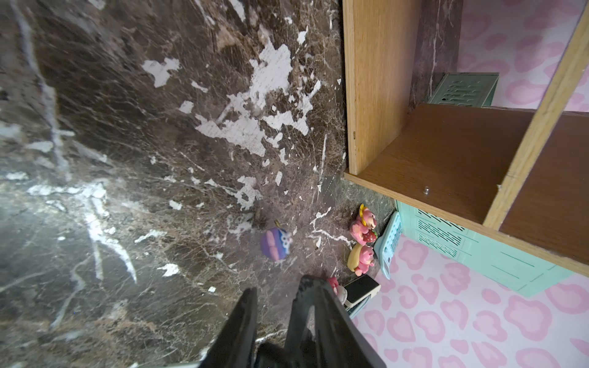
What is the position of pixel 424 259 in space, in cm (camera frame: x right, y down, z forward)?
(43.7, 23.1, 66.1)

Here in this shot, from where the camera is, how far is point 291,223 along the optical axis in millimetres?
268

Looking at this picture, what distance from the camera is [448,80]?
1.480 feet

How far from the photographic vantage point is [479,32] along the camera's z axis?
0.453 meters

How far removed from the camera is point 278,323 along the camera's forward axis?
1.074 feet

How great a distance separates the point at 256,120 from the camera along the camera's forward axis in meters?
0.186

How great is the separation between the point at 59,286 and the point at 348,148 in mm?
307

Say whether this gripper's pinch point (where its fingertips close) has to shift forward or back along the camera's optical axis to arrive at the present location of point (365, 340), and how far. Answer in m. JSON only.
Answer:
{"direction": "back", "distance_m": 0.030}

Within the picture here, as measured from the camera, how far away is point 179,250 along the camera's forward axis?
177 mm

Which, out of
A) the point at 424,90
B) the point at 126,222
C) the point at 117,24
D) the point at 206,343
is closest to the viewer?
the point at 117,24

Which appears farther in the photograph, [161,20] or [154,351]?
[154,351]

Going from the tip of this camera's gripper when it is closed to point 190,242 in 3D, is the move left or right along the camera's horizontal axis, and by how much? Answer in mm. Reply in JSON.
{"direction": "left", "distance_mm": 86}

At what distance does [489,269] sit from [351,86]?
21.05 inches

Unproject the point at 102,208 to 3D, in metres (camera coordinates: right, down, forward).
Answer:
(-0.119, 0.015, 0.133)

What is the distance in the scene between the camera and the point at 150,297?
0.568 ft

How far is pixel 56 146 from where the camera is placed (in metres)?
0.111

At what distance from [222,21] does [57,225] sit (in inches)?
6.25

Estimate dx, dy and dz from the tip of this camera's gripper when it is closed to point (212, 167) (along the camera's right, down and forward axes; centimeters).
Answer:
(-6.3, -6.3, 7.8)

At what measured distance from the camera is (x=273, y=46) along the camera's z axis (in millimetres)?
174

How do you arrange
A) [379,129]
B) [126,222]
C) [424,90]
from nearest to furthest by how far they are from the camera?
[126,222] < [379,129] < [424,90]

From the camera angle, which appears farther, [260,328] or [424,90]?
[424,90]

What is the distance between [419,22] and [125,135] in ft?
1.361

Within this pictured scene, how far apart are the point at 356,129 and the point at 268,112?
124mm

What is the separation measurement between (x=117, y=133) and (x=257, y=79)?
4.18 inches

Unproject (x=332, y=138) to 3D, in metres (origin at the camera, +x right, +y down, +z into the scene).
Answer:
(0.058, -0.055, 0.268)

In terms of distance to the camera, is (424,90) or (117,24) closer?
(117,24)

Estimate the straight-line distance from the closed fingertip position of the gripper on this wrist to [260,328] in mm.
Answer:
255
